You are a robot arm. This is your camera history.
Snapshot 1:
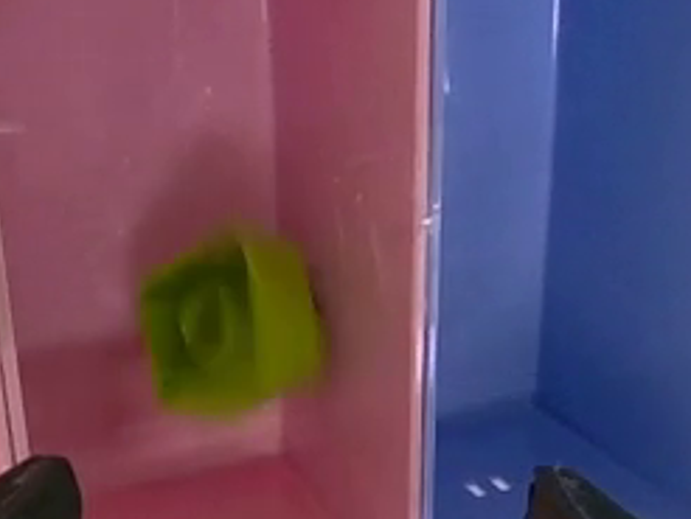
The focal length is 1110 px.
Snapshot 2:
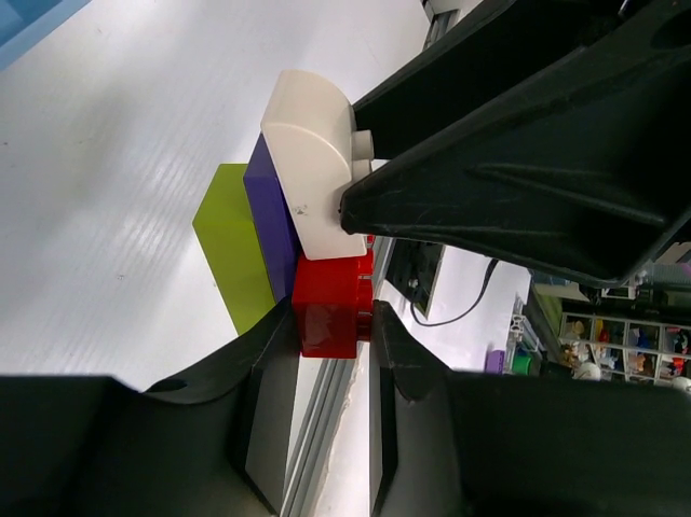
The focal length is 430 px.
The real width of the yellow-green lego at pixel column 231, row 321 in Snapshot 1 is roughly 4.1 cm.
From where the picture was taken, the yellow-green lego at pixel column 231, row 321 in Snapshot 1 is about 24.0 cm away.
